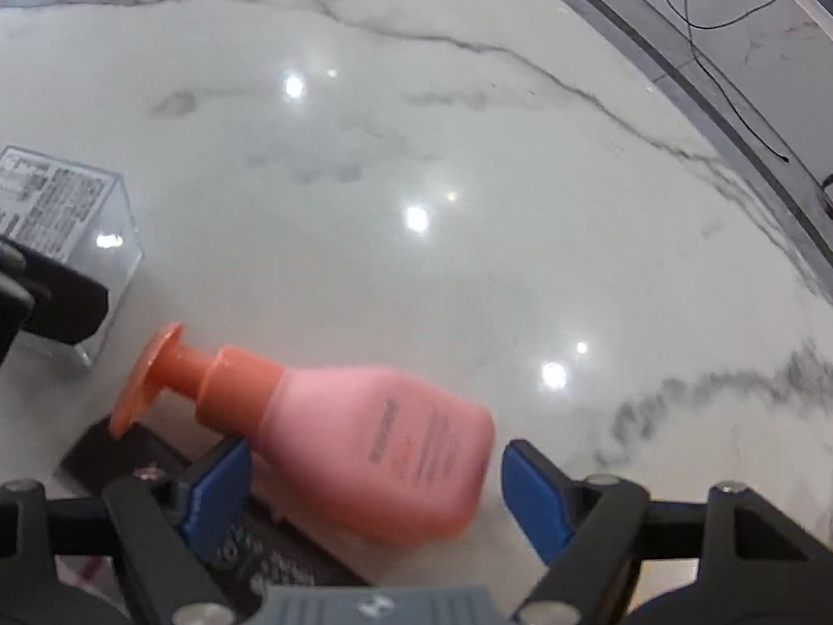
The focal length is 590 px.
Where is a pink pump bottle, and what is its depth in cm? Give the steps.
Position in the image: (388, 453)
Endpoints: (140, 356), (480, 492)
Apparent span = √((480 - 140)² + (492 - 356)²) = 366 px
Real span ≈ 10.2 cm
Distance = focal length · real span / apparent span = 590 · 10.2 / 366 = 16.4 cm
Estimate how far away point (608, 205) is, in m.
0.278
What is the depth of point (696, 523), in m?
0.079
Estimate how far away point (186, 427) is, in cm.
17.9
